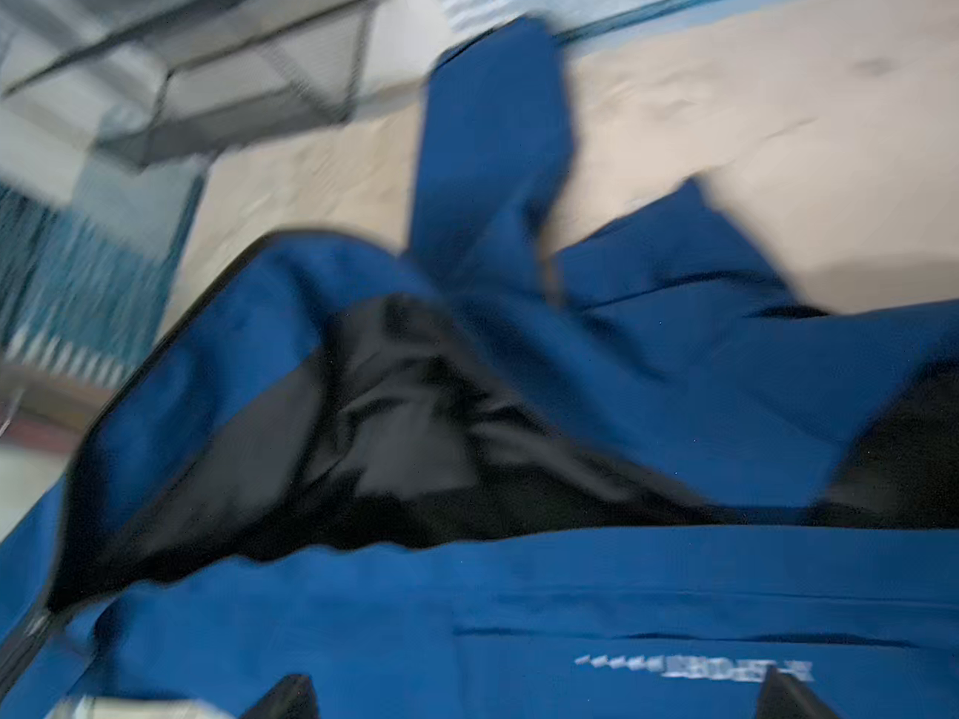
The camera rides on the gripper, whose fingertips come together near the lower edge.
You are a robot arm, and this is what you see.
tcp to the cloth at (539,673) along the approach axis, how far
~10.1 cm.

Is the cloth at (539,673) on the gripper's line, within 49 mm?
Nope.

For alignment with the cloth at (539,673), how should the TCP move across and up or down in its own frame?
0.2 cm right / 11.8 cm down.

